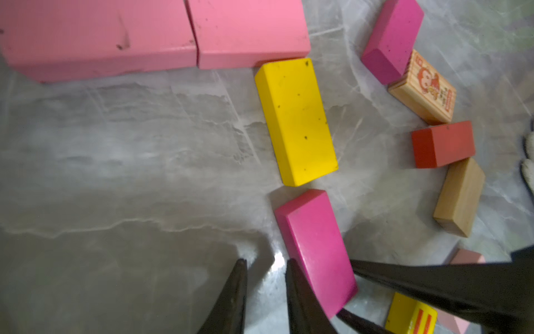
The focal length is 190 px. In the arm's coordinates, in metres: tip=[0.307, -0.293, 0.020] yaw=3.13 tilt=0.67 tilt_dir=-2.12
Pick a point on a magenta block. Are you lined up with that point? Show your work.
Magenta block: pixel (315, 248)
Spot straight below the gripper: (260, 264)
Error right in the picture ≈ 0.025 m
Error up in the picture ≈ 0.010 m
Picture right, in the arm's axes = (cos(yaw), sin(yaw)) = (cos(3.13), sin(3.13)) = (-1.000, 0.012)
Picture up, in the arm's axes = (-sin(yaw), cos(yaw)) = (-0.012, -1.000)
Move = error right × picture right + error up × picture up = 0.025 × (-1.000, 0.012) + 0.010 × (-0.012, -1.000) = (-0.025, -0.010) m
Target = tip + move = (0.307, -0.293) + (-0.025, -0.010) = (0.282, -0.303) m
Length of the move = √((-0.025)² + (-0.010)²) = 0.027 m
Lined up (within 0.02 m)? 0.027 ≥ 0.02, so no
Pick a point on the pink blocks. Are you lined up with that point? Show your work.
Pink blocks: pixel (251, 31)
Spot straight below the gripper: (260, 264)
Error right in the picture ≈ -0.012 m
Error up in the picture ≈ 0.110 m
Picture right, in the arm's axes = (cos(yaw), sin(yaw)) = (cos(3.13), sin(3.13)) = (-1.000, 0.012)
Picture up, in the arm's axes = (-sin(yaw), cos(yaw)) = (-0.012, -1.000)
Move = error right × picture right + error up × picture up = -0.012 × (-1.000, 0.012) + 0.110 × (-0.012, -1.000) = (0.011, -0.110) m
Target = tip + move = (0.307, -0.293) + (0.011, -0.110) = (0.318, -0.403) m
Length of the move = √(0.011² + (-0.110)²) = 0.111 m
Lined up (within 0.02 m)? 0.111 ≥ 0.02, so no
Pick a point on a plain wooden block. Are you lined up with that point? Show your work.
Plain wooden block: pixel (459, 196)
Spot straight below the gripper: (260, 264)
Error right in the picture ≈ 0.172 m
Error up in the picture ≈ 0.031 m
Picture right, in the arm's axes = (cos(yaw), sin(yaw)) = (cos(3.13), sin(3.13)) = (-1.000, 0.012)
Picture up, in the arm's axes = (-sin(yaw), cos(yaw)) = (-0.012, -1.000)
Move = error right × picture right + error up × picture up = 0.172 × (-1.000, 0.012) + 0.031 × (-0.012, -1.000) = (-0.172, -0.029) m
Target = tip + move = (0.307, -0.293) + (-0.172, -0.029) = (0.135, -0.322) m
Length of the move = √((-0.172)² + (-0.029)²) = 0.174 m
Lined up (within 0.02 m)? 0.174 ≥ 0.02, so no
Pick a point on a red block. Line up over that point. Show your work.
Red block: pixel (442, 144)
Spot straight below the gripper: (260, 264)
Error right in the picture ≈ 0.145 m
Error up in the picture ≈ 0.070 m
Picture right, in the arm's axes = (cos(yaw), sin(yaw)) = (cos(3.13), sin(3.13)) = (-1.000, 0.012)
Picture up, in the arm's axes = (-sin(yaw), cos(yaw)) = (-0.012, -1.000)
Move = error right × picture right + error up × picture up = 0.145 × (-1.000, 0.012) + 0.070 × (-0.012, -1.000) = (-0.146, -0.068) m
Target = tip + move = (0.307, -0.293) + (-0.146, -0.068) = (0.161, -0.361) m
Length of the move = √((-0.146)² + (-0.068)²) = 0.161 m
Already lined up (within 0.02 m)? 0.161 ≥ 0.02, so no
